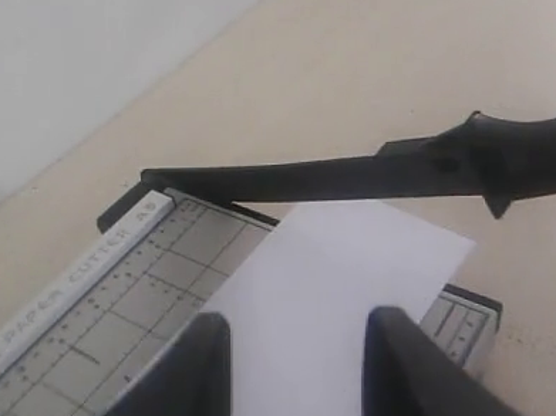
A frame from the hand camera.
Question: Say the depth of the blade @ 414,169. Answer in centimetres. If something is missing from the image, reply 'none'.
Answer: 33.1 cm

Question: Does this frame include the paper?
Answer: yep

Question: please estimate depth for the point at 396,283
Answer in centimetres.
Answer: 38.9 cm

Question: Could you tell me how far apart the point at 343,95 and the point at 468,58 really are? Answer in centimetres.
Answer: 11.3 cm

